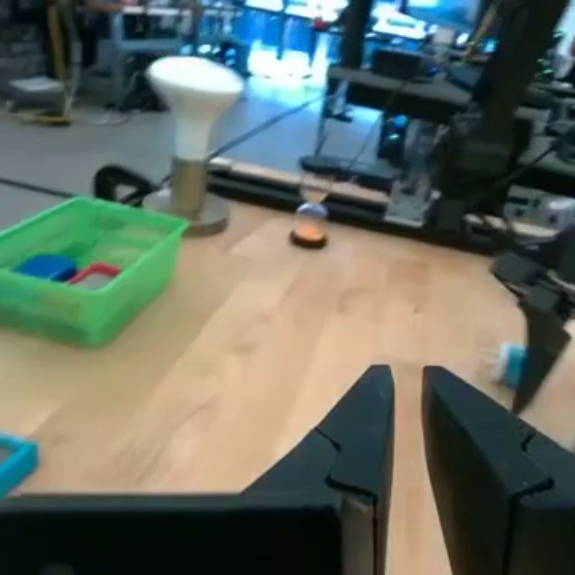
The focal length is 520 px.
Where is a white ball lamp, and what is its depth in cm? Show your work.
Position in the image: (198, 87)
Edge pixels: (191, 234), (195, 58)
Apparent size = √((195 - 191)² + (234 - 58)²) = 176 px
True size ≈ 17.9 cm
Depth = focal length · true size / apparent size = 520 · 17.9 / 176 = 52.9 cm
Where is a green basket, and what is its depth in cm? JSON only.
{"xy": [91, 230], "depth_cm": 47.5}
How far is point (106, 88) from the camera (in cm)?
405.1
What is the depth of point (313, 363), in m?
0.406
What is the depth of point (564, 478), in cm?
6.2
